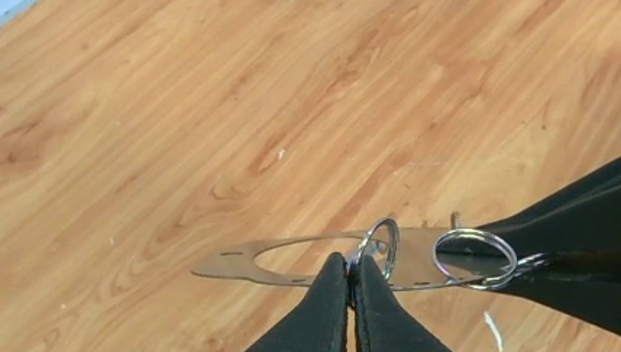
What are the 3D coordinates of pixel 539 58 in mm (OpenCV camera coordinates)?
(232, -119, 619)

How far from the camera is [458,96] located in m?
0.602

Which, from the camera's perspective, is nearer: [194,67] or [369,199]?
[369,199]

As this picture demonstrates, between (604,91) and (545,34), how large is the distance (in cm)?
9.0

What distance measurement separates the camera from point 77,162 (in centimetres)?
59.1

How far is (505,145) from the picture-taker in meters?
0.568

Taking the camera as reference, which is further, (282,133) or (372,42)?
(372,42)

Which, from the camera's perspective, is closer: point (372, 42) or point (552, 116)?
point (552, 116)

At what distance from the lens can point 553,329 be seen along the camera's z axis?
0.475 metres

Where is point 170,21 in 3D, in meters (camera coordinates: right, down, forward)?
(-0.149, -0.166, 0.681)

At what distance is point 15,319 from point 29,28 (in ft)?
1.085

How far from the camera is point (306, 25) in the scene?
0.665 metres

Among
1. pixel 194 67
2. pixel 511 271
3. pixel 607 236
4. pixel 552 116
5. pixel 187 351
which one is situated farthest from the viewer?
pixel 194 67

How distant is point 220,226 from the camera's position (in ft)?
1.789

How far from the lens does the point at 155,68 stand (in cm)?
64.7

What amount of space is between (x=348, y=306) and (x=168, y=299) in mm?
424

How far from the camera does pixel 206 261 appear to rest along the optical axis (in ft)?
1.737

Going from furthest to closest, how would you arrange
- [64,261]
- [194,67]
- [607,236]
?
[194,67] > [64,261] > [607,236]

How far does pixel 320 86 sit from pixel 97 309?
287mm

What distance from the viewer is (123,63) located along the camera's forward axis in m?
0.655

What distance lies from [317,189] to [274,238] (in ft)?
0.197

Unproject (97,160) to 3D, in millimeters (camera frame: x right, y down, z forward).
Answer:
(-195, -15, 591)

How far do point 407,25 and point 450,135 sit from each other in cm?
14.7
